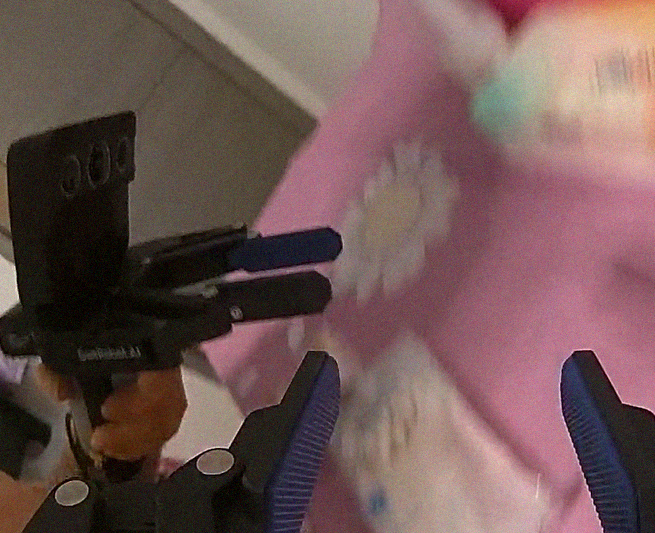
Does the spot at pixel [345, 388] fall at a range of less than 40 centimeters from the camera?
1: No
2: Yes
2
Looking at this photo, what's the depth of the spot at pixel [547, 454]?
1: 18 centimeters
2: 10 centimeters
1
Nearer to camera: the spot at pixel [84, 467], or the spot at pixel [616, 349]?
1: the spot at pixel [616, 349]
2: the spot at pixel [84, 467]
1
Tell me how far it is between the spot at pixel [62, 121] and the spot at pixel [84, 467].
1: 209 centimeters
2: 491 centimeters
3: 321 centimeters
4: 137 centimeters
4
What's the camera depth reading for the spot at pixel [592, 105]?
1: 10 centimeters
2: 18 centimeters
2
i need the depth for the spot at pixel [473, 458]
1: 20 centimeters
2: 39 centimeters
1
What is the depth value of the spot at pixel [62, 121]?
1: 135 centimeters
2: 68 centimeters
1
